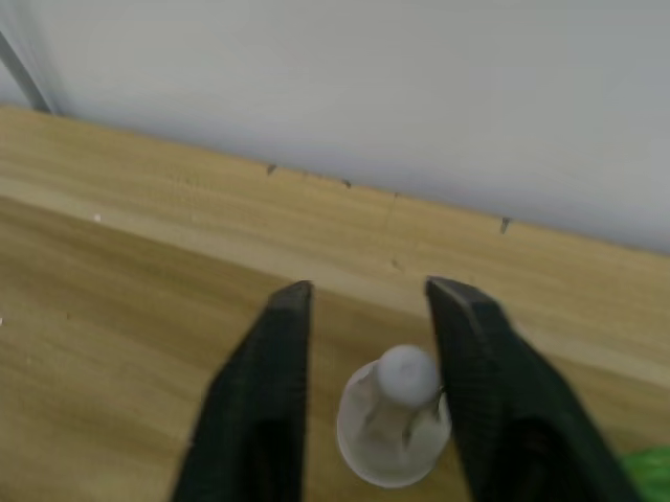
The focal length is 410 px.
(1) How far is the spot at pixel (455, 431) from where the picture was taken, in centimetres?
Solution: about 7.9cm
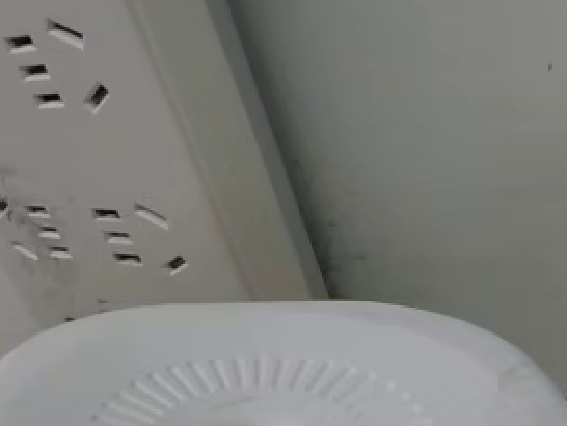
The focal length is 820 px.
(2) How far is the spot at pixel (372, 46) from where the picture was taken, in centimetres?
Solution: about 13.7cm
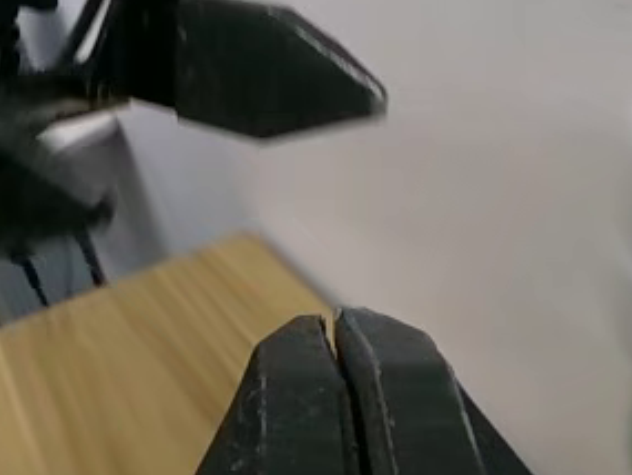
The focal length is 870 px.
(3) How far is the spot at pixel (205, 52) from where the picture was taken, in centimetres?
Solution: about 18.3cm
